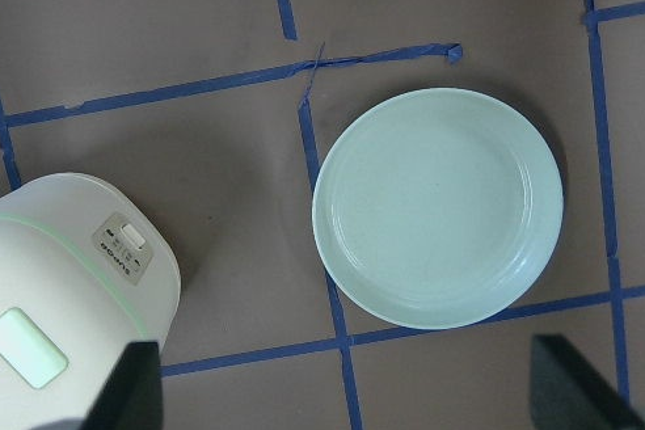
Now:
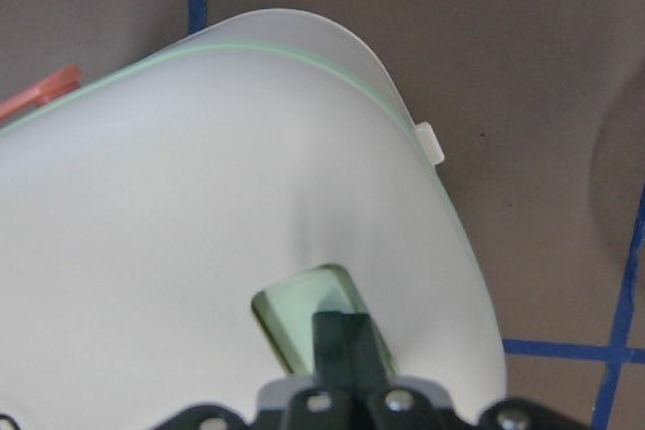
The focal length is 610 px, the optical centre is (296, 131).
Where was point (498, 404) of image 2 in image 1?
on the gripper
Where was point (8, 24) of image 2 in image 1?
out of view
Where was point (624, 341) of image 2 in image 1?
[345, 331]
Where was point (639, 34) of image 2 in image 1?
[279, 139]
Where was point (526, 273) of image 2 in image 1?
[266, 301]
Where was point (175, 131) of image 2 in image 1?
out of view
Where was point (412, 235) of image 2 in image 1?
[61, 288]
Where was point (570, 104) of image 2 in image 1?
[255, 188]
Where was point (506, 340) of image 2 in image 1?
[270, 350]
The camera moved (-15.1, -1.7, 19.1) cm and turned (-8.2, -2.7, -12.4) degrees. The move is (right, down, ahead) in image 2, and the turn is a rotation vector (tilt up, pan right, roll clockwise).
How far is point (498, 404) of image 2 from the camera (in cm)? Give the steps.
In image 1: it moves with the camera, so can't triangulate
Depth ≈ 11.1 cm
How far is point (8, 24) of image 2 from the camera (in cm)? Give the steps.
In image 1: out of view, so can't triangulate
Depth ≈ 32.9 cm
